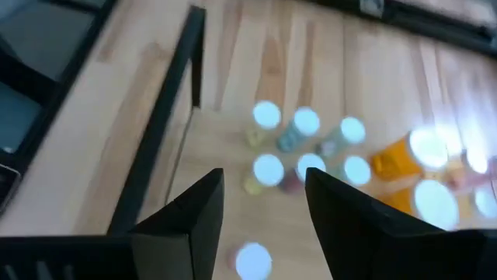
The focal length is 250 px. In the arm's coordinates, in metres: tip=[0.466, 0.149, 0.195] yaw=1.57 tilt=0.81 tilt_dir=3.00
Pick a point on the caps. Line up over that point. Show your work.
Caps: at (268, 166)
Where the gripper would land: (232, 223)
Gap right in the image: about 0.022 m
Gap up in the image: about 0.039 m
Image right, in the arm's axes = (cos(yaw), sin(yaw)) = (cos(1.57), sin(1.57)) = (0.001, 1.000)
Image up, in the arm's axes = (-sin(yaw), cos(yaw)) = (-1.000, 0.001)
Move = gap right * image right + gap up * image up = 0.022 * (0.001, 1.000) + 0.039 * (-1.000, 0.001) = (-0.039, 0.022) m
New position = tip + move = (0.466, 0.149) + (-0.039, 0.022) = (0.427, 0.171) m
Length of the move = sqrt((-0.039)^2 + 0.022^2) = 0.045 m
Already lined up (within 0.02 m)? 0.045 >= 0.02, so no
